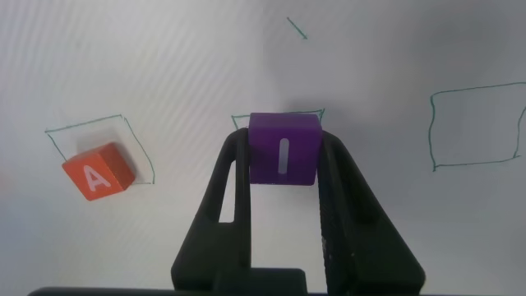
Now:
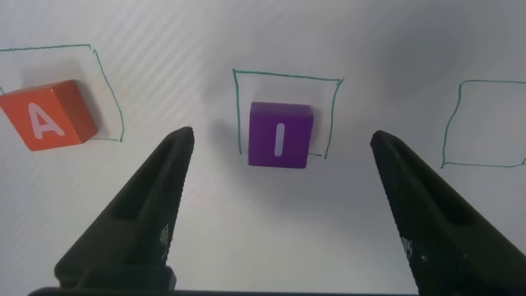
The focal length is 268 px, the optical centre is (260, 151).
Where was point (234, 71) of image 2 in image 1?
[233, 116]
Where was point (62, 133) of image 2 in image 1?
[109, 185]
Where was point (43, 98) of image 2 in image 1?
[93, 160]
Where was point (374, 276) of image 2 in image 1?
hidden
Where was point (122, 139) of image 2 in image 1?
[154, 182]
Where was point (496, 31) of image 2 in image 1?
[451, 49]
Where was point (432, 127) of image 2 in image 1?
[415, 137]
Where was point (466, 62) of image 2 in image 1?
[431, 78]
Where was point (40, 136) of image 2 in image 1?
[94, 189]
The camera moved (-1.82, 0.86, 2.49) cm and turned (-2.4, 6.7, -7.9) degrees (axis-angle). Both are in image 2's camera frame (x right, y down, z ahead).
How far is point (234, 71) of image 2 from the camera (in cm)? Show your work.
Match in image 1: (233, 116)
Lens distortion: small
Without the rotation = (233, 116) rotated by (2.4, -6.7, 7.9) degrees = (207, 98)
Shift in x = 207 − 234 = -27 px
Pixels from centre = 207 − 260 = -53 px
Depth = (focal length × move right − pixels from centre × move ahead) / shift = (268 × (-1.82) − (-53) × 2.49) / (-27) = (-487.76 − (-131.97)) / (-27) = -355.79 / (-27) = 13.2 cm
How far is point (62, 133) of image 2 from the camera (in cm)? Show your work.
Match in image 1: (109, 185)
Lens distortion: small
Without the rotation = (109, 185) rotated by (2.4, -6.7, 7.9) degrees = (62, 151)
Shift in y = 151 − 133 = 18 px
Pixels from centre = 151 − 151 = 0 px
Depth = (focal length × move down − pixels from centre × move ahead) / shift = (268 × 0.86 − 0 × 2.49) / 18 = (230.48 − 0) / 18 = 230.48 / 18 = 12.8 cm
